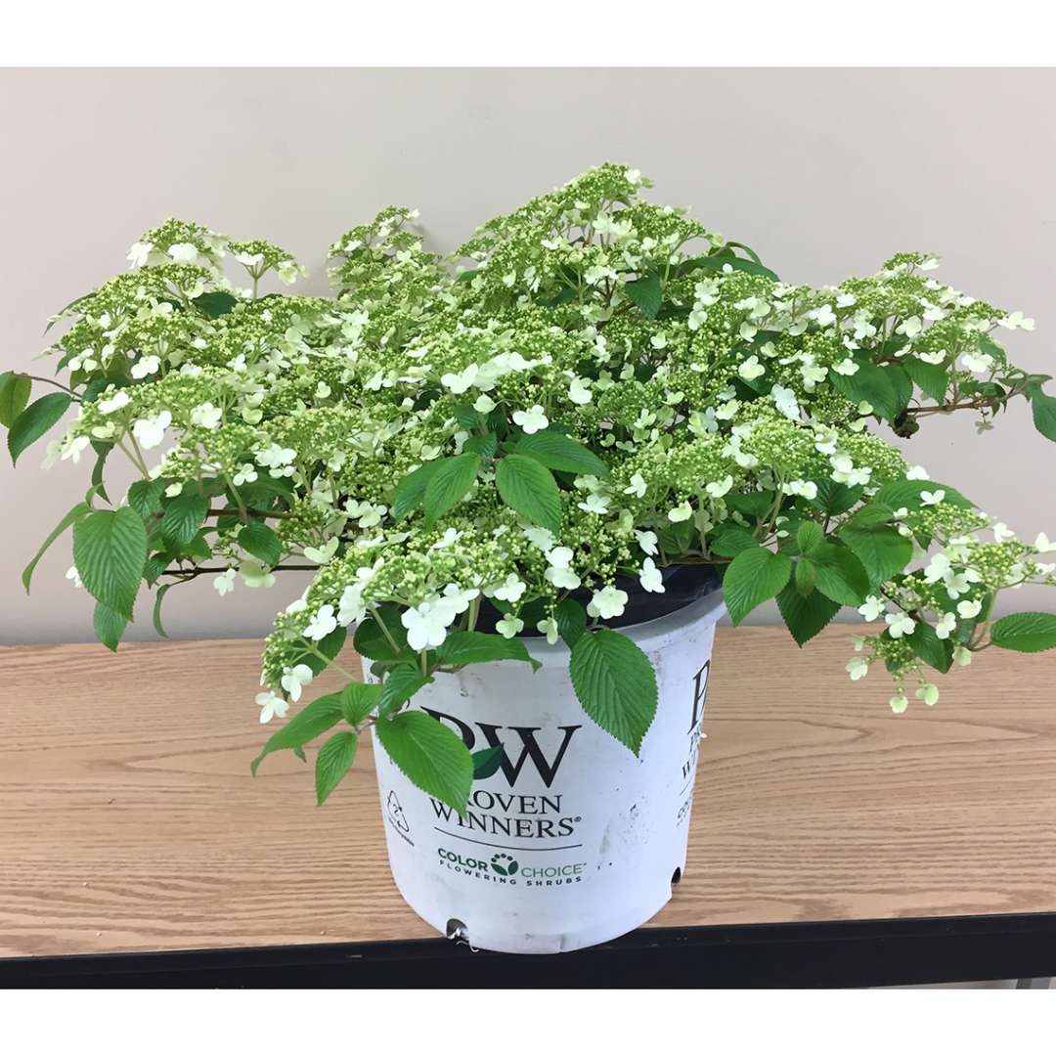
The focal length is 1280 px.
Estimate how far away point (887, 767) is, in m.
1.31
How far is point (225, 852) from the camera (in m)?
1.21
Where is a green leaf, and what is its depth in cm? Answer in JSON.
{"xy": [615, 684], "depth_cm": 82.7}
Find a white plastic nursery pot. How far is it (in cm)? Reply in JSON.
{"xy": [554, 800], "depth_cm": 99.7}
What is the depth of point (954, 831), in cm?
121.9
